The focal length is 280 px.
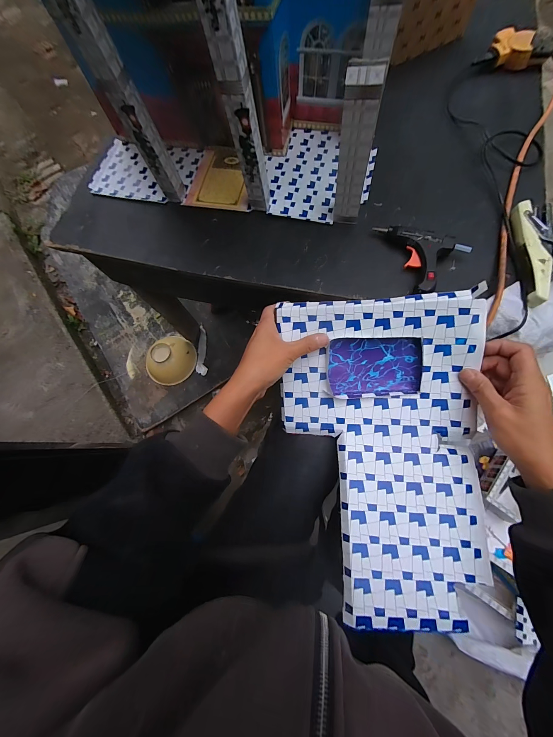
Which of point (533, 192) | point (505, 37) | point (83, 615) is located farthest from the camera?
point (505, 37)

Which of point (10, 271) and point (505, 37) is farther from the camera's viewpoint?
point (10, 271)

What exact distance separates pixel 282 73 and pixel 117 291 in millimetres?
916

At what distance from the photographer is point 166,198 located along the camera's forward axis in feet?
1.753

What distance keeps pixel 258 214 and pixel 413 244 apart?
0.267 metres

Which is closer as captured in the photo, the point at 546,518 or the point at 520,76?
the point at 546,518

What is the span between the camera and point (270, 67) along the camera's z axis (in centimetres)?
41.3

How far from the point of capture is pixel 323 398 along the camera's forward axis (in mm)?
377

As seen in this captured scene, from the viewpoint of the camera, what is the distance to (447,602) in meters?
0.308

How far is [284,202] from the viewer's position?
1.644 feet

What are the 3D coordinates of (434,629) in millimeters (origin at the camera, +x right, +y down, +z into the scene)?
(171, 282, 302)

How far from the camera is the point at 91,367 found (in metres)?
0.940

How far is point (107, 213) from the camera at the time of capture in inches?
20.92

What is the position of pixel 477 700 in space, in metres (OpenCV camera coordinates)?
(0.472, 0.781, 0.656)

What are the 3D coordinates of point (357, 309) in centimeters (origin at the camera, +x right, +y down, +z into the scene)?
(10.0, -7.3, 34.7)

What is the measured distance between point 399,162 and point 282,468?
557mm

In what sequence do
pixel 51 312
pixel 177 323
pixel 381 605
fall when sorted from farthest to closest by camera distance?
pixel 51 312, pixel 177 323, pixel 381 605

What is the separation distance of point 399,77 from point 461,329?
611mm

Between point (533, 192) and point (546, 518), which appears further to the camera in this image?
point (533, 192)

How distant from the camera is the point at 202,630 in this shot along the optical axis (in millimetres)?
205

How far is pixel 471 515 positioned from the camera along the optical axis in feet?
1.083

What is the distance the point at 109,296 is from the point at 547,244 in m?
1.247

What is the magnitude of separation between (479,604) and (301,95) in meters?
1.172
